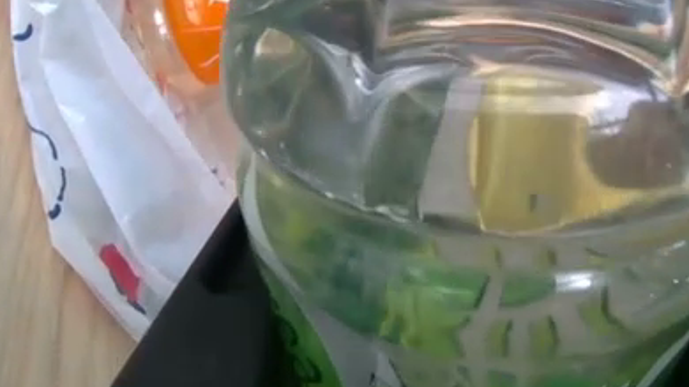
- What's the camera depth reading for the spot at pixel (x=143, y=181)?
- That's 21.7 centimeters.
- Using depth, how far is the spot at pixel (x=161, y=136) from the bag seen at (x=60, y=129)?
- Roughly 3.4 centimeters in a straight line.
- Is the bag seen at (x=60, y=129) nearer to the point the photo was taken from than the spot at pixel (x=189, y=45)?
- Yes
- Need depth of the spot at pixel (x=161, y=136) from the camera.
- Roughly 22.1 centimeters.
